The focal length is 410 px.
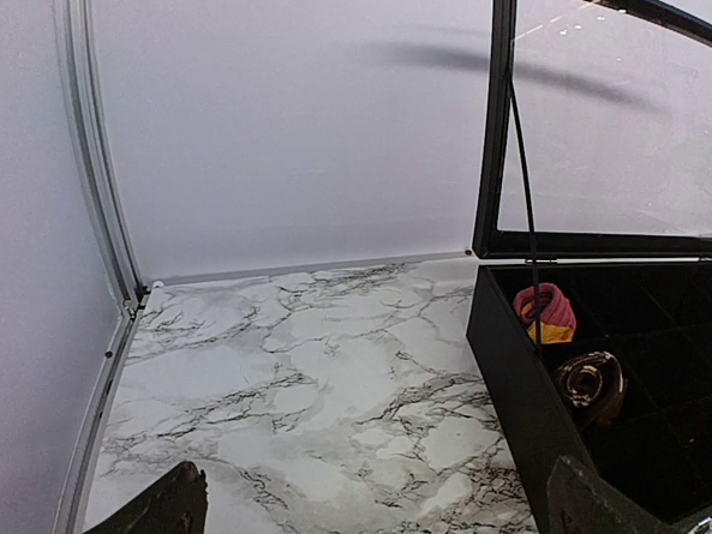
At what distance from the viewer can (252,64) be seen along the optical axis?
14.82 inches

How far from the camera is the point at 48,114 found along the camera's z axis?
0.990 ft

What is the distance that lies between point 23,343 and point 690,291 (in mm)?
629

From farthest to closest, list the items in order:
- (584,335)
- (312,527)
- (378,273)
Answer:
(378,273), (584,335), (312,527)

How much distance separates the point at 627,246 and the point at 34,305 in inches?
21.47

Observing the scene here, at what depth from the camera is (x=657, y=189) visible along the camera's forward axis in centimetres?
31.7

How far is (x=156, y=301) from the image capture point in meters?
0.408

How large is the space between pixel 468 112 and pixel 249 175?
0.838 feet

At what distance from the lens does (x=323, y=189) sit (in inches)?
17.85

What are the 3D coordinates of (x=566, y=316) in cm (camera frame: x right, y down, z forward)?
(15.1, 3.5, 26.4)

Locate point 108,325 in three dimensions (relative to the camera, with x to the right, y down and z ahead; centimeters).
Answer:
(-28.4, 6.5, 40.4)

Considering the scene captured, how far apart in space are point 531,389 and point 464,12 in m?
0.379

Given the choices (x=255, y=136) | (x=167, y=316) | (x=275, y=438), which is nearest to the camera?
(x=275, y=438)

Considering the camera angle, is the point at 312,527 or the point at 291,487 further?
the point at 291,487

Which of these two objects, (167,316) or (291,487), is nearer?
(291,487)

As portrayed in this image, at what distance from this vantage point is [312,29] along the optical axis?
14.46 inches

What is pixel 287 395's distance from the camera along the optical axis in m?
0.303

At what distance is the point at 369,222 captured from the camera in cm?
47.9

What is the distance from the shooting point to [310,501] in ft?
0.740

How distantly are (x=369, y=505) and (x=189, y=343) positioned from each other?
0.222m

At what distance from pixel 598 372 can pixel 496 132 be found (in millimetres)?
188

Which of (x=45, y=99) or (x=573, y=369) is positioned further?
(x=45, y=99)

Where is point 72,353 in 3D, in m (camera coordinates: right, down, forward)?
(-0.272, 0.080, 0.318)
